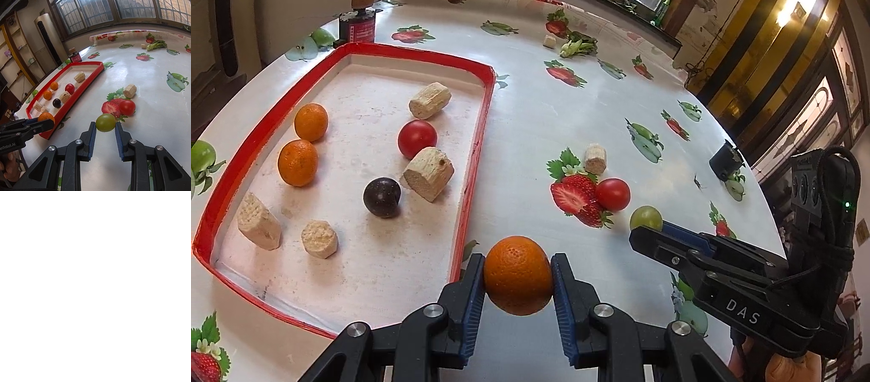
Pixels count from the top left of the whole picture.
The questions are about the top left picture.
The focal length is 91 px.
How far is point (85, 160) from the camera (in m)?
0.065
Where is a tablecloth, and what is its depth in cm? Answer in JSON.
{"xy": [146, 88], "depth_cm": 20.9}
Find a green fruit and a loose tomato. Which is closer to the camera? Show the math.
Green fruit: pixel (106, 122), depth ≈ 11.4 cm
Loose tomato: pixel (127, 107), depth ≈ 16.2 cm
Compare the depths: 11.4 < 16.2
Closer to the camera: green fruit
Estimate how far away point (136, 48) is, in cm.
39.6
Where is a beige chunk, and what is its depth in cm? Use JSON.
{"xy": [130, 89], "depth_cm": 19.1}
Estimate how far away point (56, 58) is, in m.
1.611
